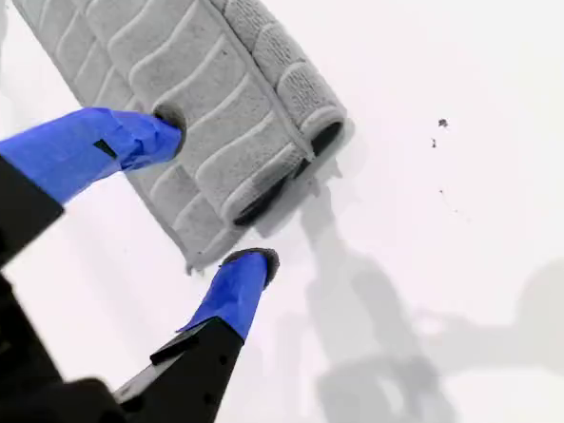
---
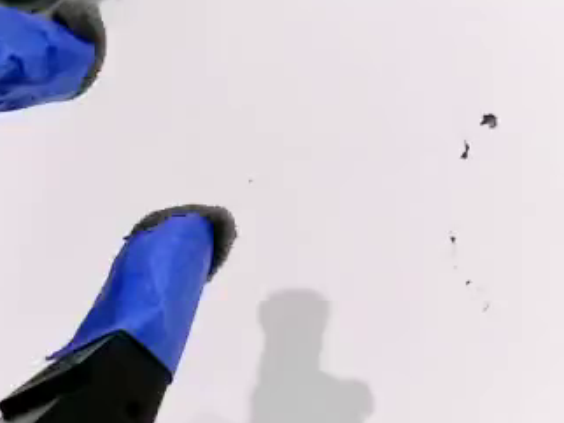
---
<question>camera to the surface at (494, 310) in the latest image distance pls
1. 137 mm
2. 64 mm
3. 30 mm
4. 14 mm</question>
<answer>1</answer>
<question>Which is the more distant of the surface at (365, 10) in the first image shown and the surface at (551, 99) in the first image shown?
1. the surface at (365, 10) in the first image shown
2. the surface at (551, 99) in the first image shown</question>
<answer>1</answer>
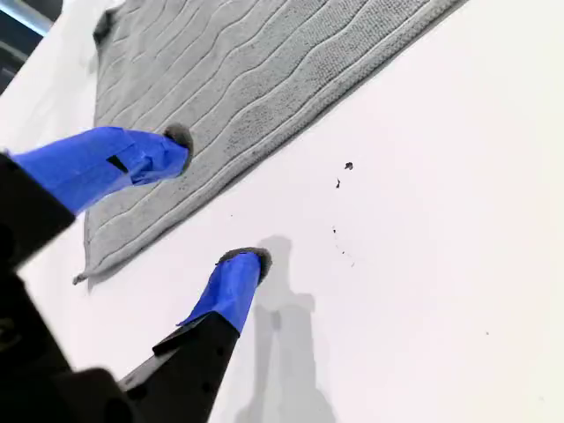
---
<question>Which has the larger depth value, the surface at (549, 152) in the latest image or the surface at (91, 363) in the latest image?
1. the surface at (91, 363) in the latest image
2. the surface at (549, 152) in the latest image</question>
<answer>1</answer>
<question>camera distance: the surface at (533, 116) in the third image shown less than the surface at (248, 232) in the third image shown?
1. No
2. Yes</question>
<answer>2</answer>
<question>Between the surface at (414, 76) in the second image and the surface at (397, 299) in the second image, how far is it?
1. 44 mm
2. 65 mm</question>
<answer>1</answer>
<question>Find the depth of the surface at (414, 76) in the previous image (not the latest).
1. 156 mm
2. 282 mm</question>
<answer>1</answer>
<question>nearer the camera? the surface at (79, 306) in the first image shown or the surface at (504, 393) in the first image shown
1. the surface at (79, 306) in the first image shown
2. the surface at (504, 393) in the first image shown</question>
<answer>2</answer>
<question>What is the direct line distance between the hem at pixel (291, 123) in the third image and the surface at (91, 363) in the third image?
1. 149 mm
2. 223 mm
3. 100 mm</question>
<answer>1</answer>
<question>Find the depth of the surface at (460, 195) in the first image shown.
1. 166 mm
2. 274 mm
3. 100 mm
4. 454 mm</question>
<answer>1</answer>
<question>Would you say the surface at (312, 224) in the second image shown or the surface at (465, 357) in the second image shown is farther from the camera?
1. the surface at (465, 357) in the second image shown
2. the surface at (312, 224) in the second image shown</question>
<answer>2</answer>
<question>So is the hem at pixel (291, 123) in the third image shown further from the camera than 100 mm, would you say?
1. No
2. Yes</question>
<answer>2</answer>
